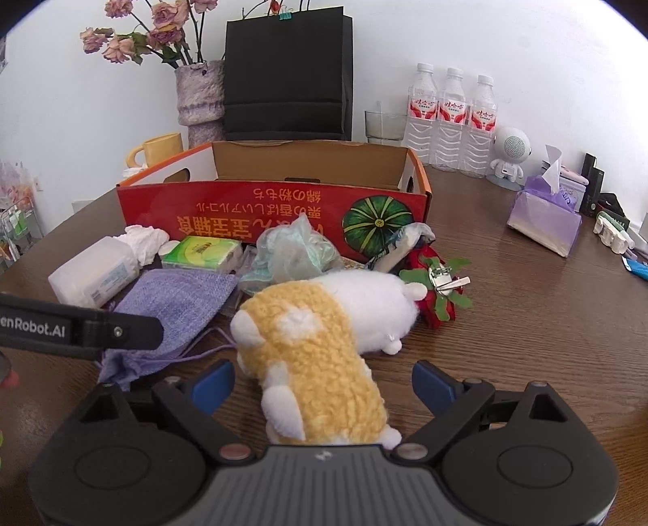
Compared with the red artificial flower located at (435,300), the red cardboard box located at (227,211) is farther from the lens by 6.0 cm.
Between the purple tissue box located at (543,219) and the yellow-and-white plush toy located at (320,348), the one that comes first in depth is the yellow-and-white plush toy.
Comparing the vase located at (201,101) and the purple drawstring pouch located at (178,300), the smaller distance from the camera belongs to the purple drawstring pouch.
From the lens, the white plastic jar located at (93,271) is about 21.2 cm away.
